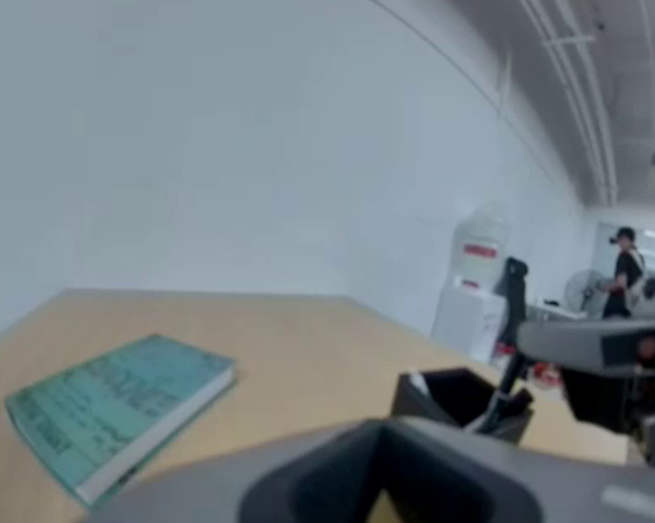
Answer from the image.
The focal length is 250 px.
distance camera pixel (571, 158)
Reply in plain English.
Answer:
235.6 centimetres from the camera.
For my depth test, please say which of pixel (165, 346) and pixel (349, 165) is the farther object. Reply in plain English.
Answer:
It's pixel (349, 165).
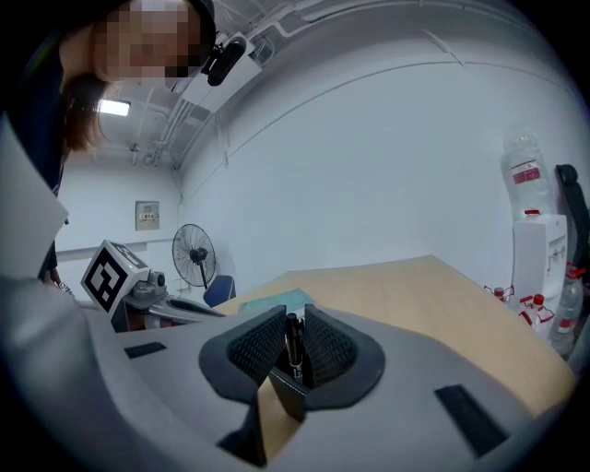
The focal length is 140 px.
distance camera pixel (181, 184)
Reply in plain English.
Answer:
225.5 centimetres from the camera.
For my depth test, please say which of pixel (253, 280) and pixel (288, 116) is the farther object. Reply in plain English.
Answer:
It's pixel (253, 280).
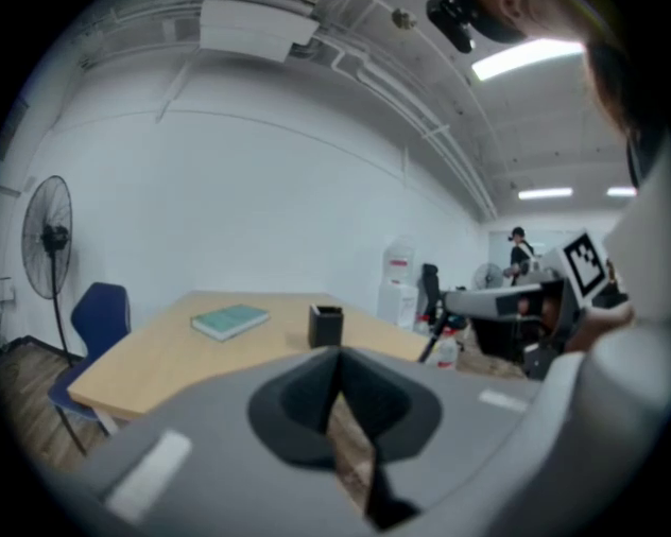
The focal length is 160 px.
distance camera pixel (401, 204)
Reply in plain English.
Answer:
176.8 centimetres from the camera.
For my depth test, please say which of pixel (368, 156) and pixel (426, 149) is the farther object. Reply in plain English.
Answer:
It's pixel (426, 149).
